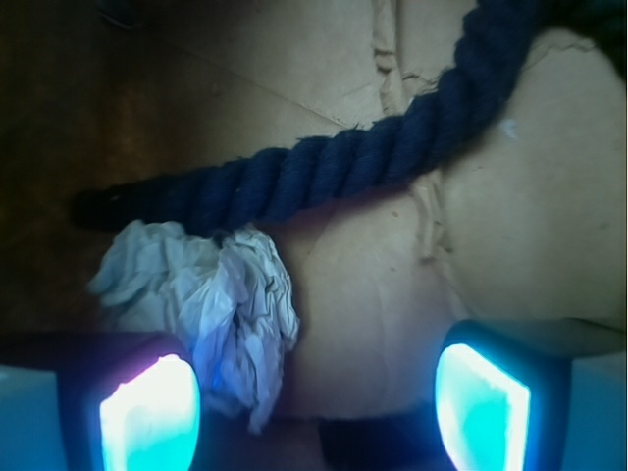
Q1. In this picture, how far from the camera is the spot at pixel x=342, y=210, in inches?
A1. The spot at pixel x=342, y=210 sits about 4.2 in away.

